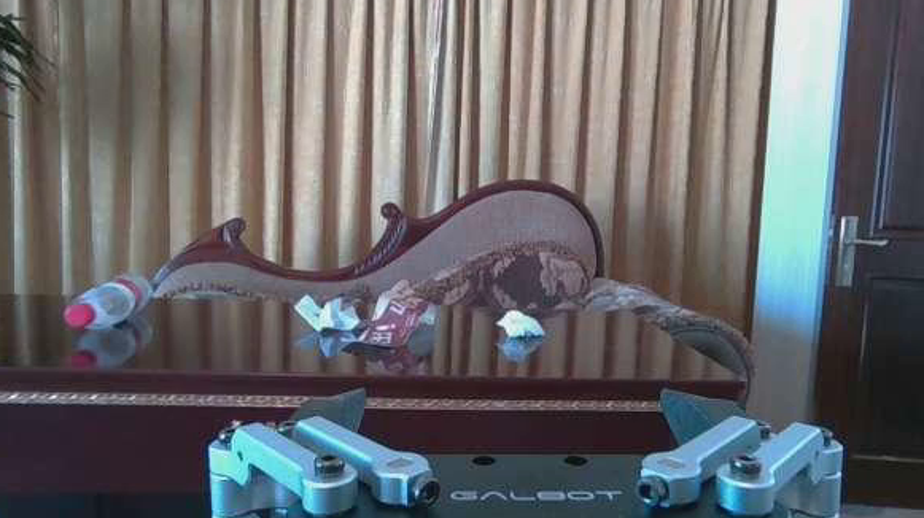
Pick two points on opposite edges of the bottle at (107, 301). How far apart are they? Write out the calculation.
True size ≈ 5.9 cm
Endpoints: (100, 284), (116, 322)
Apparent size = √((116 − 100)² + (322 − 284)²) = 41 px
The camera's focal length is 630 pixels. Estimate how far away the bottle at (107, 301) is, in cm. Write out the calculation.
Distance from the camera = focal length × true size ÷ apparent size = 630 × 5.9 ÷ 41 = 90.7 cm
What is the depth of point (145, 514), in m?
1.11
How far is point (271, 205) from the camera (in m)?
2.78
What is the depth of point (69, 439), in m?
0.70
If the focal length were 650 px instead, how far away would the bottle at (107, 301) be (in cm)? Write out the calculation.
Distance from the camera = focal length × true size ÷ apparent size = 650 × 5.9 ÷ 41 = 93.5 cm
